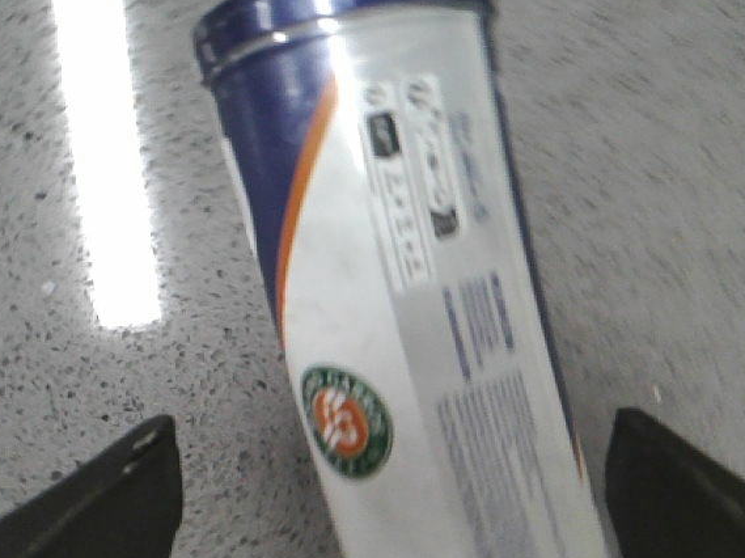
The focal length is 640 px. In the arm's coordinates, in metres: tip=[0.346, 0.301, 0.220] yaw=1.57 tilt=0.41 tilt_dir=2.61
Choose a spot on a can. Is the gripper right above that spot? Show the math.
Can: at (356, 100)
Where the gripper would land: (382, 425)
Offset right in the picture ≈ -0.005 m
Offset up in the picture ≈ 0.071 m
Picture right, in the arm's axes = (cos(yaw), sin(yaw)) = (cos(1.57), sin(1.57)) = (0.001, 1.000)
Picture up, in the arm's axes = (-sin(yaw), cos(yaw)) = (-1.000, 0.001)
Move = offset right × picture right + offset up × picture up = -0.005 × (0.001, 1.000) + 0.071 × (-1.000, 0.001) = (-0.071, -0.005) m
Goal = tip + move = (0.346, 0.301) + (-0.071, -0.005) = (0.275, 0.296) m
Distance to move = √((-0.071)² + (-0.005)²) = 0.071 m
Lined up (within 0.02 m)? 0.071 ≥ 0.02, so no
